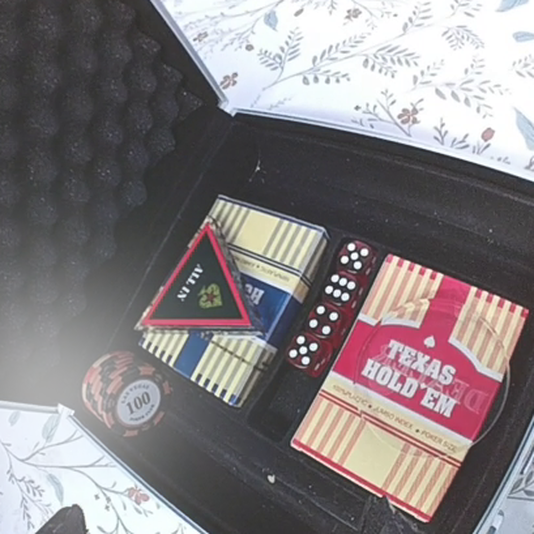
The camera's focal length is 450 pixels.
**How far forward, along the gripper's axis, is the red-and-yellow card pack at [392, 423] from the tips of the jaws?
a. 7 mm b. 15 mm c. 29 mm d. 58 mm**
d

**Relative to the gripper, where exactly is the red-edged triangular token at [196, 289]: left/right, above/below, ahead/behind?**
Left: 11 mm, then up: 3 mm, then forward: 130 mm.

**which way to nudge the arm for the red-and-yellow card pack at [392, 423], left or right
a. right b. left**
a

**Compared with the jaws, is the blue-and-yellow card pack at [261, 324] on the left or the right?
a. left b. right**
b

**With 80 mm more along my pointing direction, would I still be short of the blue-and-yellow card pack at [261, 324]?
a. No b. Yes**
b

